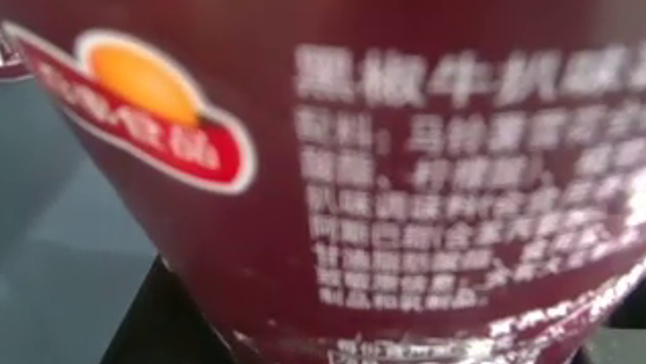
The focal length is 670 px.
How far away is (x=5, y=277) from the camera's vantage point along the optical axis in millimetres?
258

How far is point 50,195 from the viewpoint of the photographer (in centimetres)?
27.9

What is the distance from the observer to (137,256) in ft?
0.89

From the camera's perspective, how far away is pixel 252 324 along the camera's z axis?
63 millimetres

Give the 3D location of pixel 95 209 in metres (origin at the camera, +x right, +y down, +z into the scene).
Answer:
(-0.094, 0.011, 0.278)

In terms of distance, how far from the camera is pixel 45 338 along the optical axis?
0.25 meters

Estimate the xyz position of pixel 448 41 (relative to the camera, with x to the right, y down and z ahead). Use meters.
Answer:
(0.006, -0.007, 0.032)

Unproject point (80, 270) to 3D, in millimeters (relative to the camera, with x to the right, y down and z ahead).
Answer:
(-94, 35, 264)

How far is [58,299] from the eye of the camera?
257 millimetres

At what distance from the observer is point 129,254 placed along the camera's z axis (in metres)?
0.27

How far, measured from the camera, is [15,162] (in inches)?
11.20

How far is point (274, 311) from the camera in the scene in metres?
0.06
